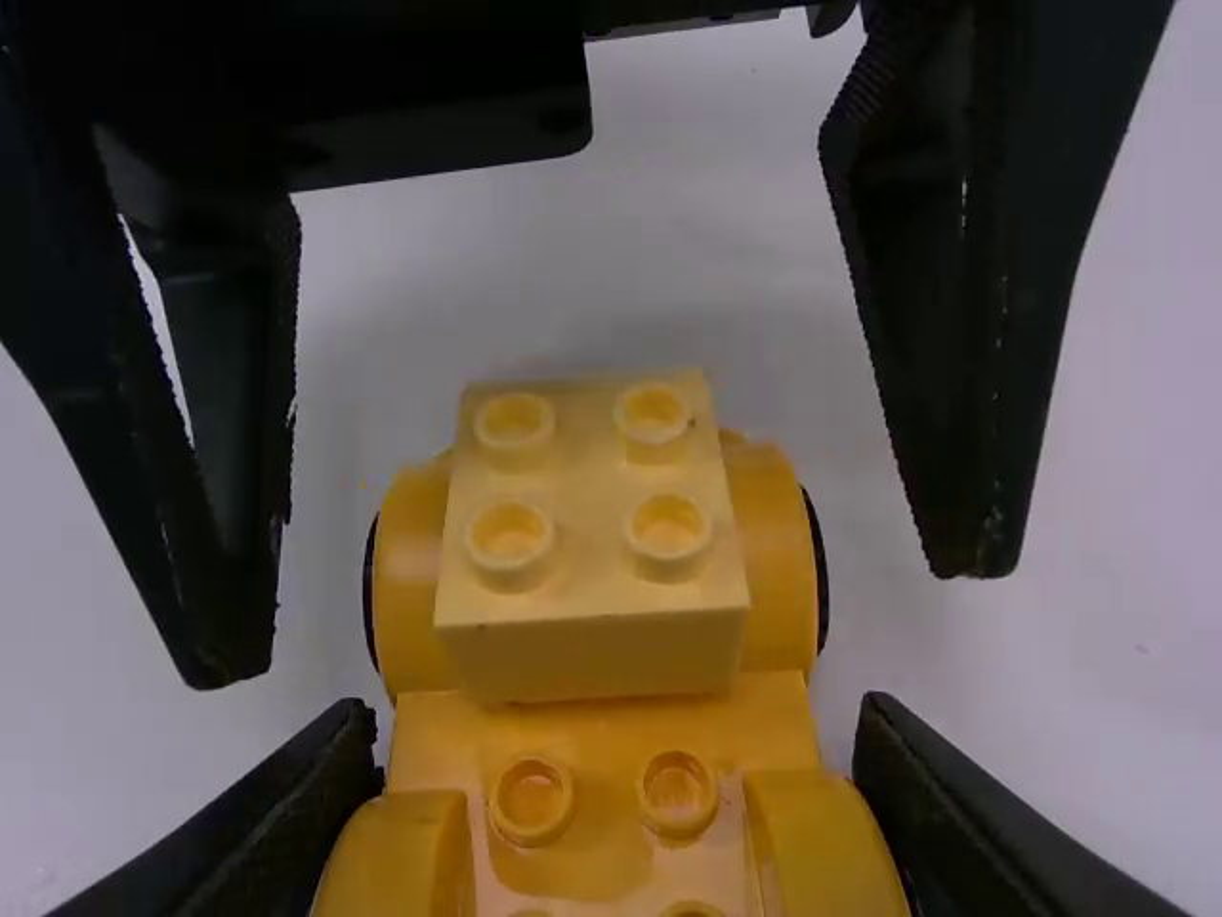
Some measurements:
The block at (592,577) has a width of 0.03 m.
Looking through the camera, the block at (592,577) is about 0.08 m away.
